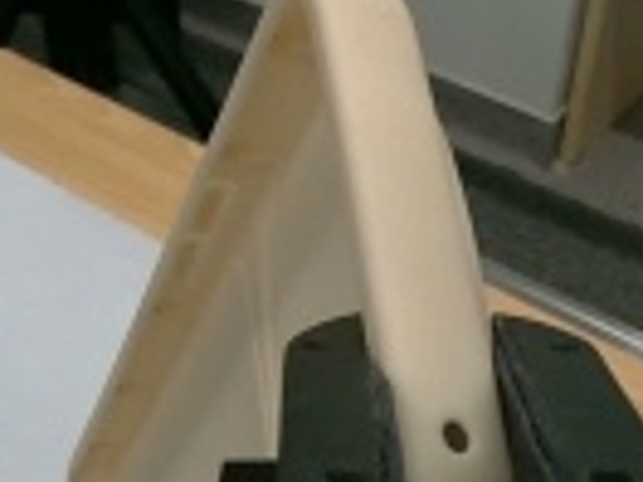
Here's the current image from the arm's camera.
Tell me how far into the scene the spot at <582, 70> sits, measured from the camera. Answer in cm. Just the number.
158

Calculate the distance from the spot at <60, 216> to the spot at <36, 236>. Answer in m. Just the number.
0.02

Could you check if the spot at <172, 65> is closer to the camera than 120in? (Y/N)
Y

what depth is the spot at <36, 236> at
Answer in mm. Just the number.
548

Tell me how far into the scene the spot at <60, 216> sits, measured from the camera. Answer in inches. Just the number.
22

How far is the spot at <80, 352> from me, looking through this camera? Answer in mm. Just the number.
485

